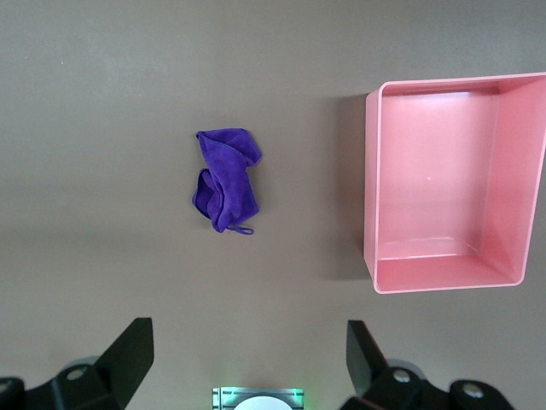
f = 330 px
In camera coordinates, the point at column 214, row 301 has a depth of 0.645 meters.
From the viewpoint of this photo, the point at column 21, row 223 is 0.597 meters away.
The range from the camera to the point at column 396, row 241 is 0.610 meters.
